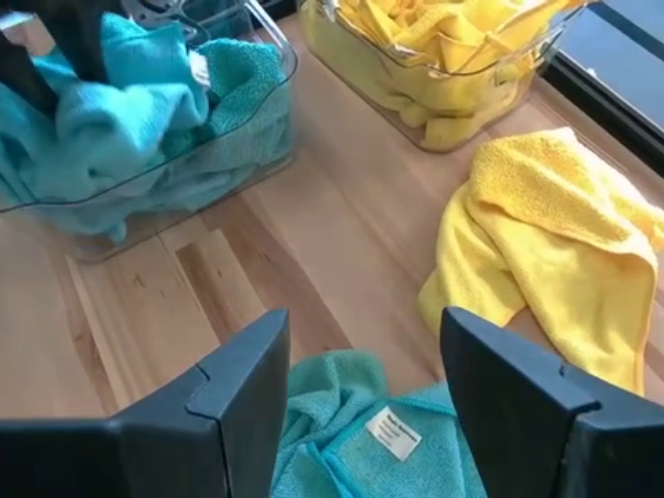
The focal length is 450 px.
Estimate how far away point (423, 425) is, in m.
0.300
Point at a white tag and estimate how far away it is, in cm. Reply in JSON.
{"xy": [399, 437], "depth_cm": 29.7}
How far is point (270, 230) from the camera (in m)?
0.400
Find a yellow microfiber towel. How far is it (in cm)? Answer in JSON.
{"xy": [552, 235], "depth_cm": 35.9}
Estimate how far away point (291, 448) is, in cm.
29.8
